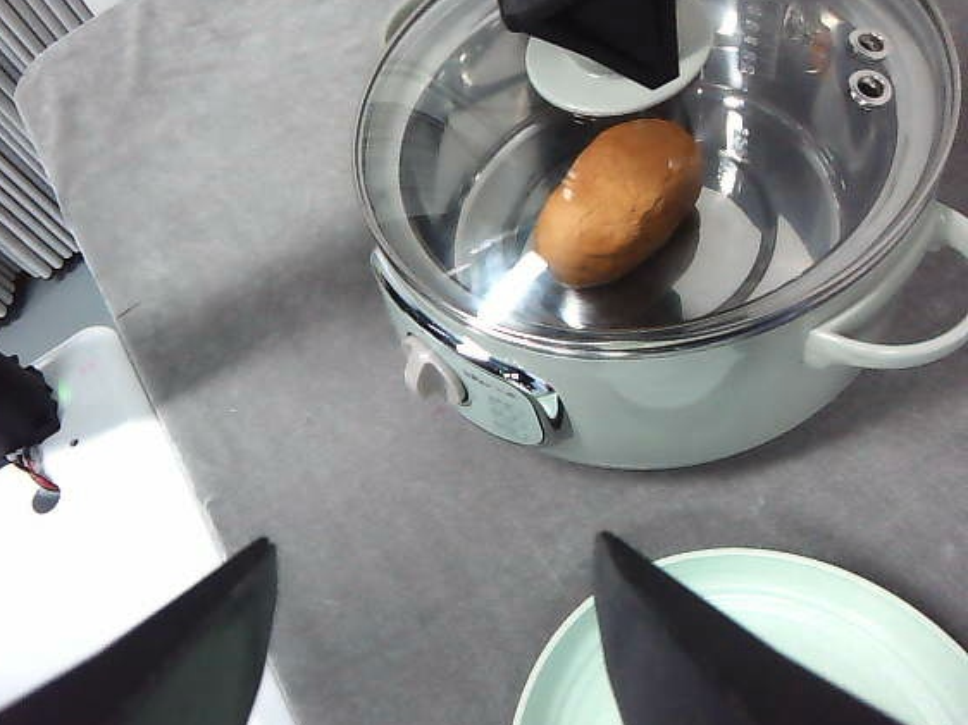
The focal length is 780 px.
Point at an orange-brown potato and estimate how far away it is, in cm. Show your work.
Location: (619, 200)
Endpoints: (551, 269), (688, 133)
Apparent span = sqrt((688 - 551)**2 + (269 - 133)**2) = 193 px
Actual span ~ 8.8 cm
Distance = focal length * actual span / apparent span = 780 * 8.8 / 193 = 35.6 cm
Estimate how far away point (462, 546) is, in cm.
40.2
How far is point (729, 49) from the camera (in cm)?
38.7
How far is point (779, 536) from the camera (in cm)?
36.6
